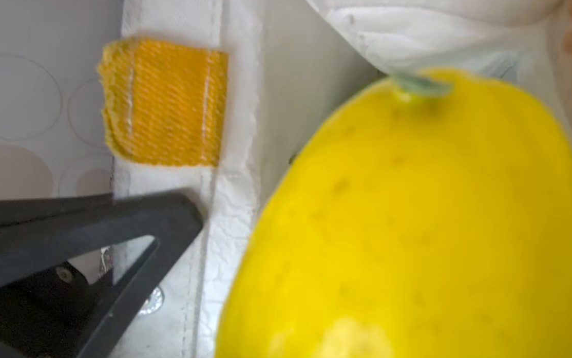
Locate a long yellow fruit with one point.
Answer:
(408,279)

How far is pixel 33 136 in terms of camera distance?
559 millimetres

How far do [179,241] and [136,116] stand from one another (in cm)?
4.3

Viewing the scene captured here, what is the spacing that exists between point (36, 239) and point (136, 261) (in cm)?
2.9

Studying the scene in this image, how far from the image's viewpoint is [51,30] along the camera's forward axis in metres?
0.549

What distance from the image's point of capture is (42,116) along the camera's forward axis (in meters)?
0.562

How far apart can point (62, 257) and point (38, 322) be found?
0.027 meters

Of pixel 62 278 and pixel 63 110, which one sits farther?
pixel 63 110

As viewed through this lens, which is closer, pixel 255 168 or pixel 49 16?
pixel 255 168

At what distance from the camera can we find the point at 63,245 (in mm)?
124

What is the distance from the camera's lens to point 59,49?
1.833 ft

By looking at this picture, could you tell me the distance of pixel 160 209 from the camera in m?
0.130

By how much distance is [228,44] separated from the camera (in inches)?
4.98

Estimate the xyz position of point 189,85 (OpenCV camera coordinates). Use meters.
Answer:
(-0.031, -0.030, 0.124)

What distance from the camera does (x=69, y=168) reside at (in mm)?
596

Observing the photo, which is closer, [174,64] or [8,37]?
[174,64]

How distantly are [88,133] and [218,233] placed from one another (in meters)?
0.542

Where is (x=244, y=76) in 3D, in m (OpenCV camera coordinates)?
(-0.014, -0.035, 0.130)
